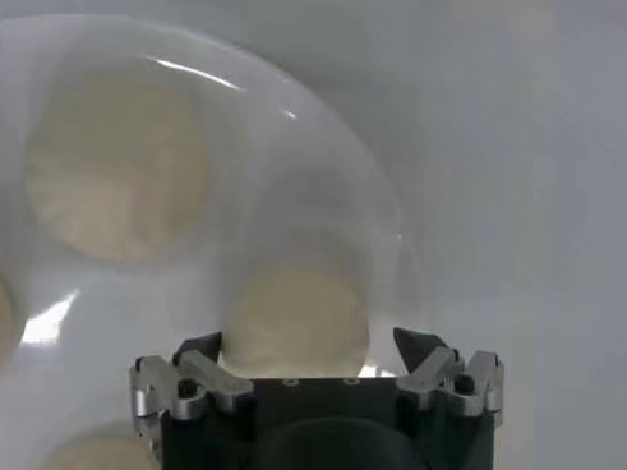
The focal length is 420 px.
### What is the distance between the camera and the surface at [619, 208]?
32.2 cm

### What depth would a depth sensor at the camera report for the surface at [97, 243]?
20.2 cm

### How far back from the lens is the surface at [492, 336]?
28.9 cm

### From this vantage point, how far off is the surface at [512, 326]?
29.5 cm

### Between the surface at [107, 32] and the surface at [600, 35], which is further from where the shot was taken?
The surface at [600, 35]

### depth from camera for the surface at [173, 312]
21.6 cm

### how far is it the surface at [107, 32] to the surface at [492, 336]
28.5 cm

